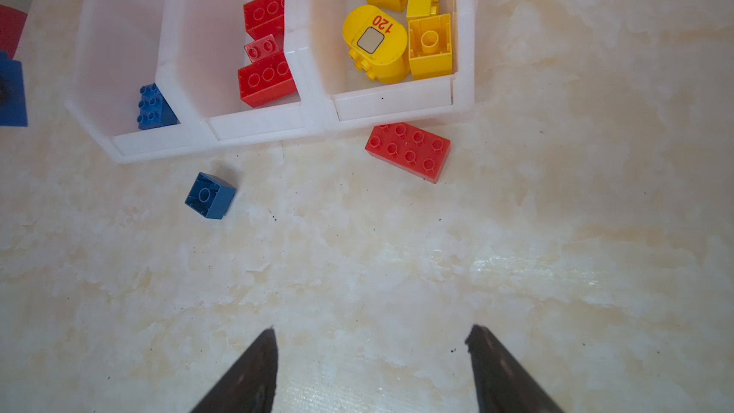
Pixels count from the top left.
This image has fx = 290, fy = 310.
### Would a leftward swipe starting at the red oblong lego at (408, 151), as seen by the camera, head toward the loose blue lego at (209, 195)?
Yes

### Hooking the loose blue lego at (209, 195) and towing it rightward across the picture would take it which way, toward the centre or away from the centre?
Toward the centre

